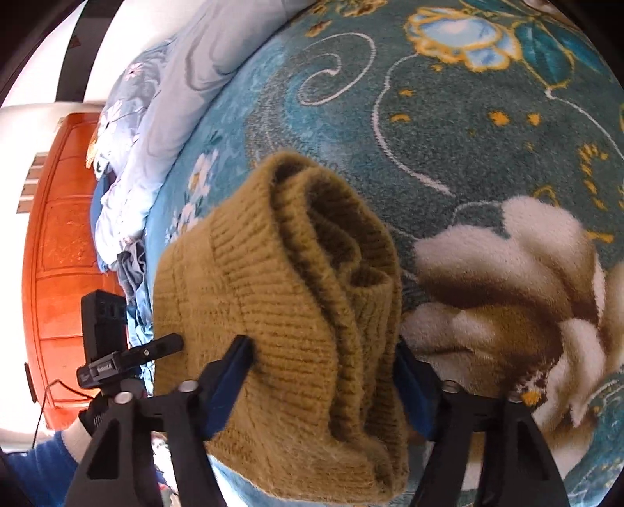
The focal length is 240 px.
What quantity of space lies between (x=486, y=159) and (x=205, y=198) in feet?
0.887

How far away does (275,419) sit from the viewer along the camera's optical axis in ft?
0.319

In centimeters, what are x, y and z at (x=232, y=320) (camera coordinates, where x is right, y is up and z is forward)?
(-4.3, -2.5, 11.6)

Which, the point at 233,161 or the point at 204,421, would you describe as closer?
the point at 204,421

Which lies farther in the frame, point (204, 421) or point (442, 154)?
point (442, 154)

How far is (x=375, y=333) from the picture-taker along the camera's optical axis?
9.1cm

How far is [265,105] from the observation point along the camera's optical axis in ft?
0.611

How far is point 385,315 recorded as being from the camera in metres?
0.092

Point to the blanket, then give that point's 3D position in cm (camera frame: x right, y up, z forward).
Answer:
(468, 136), at (7.7, 6.8, 8.8)

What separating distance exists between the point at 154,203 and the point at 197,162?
0.193 meters

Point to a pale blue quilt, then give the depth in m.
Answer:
(155,116), 0.275 m

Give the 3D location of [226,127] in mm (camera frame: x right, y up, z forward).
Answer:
(-103, 168, 227)

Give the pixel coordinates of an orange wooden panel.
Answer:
(66, 254)

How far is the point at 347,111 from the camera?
136 mm

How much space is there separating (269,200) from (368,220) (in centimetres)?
4.1

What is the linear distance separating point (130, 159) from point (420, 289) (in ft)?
1.800

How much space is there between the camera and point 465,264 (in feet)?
0.309

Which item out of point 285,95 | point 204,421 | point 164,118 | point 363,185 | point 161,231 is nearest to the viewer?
point 204,421

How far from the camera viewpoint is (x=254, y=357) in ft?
0.338

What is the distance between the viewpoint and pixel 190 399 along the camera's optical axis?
6.6cm
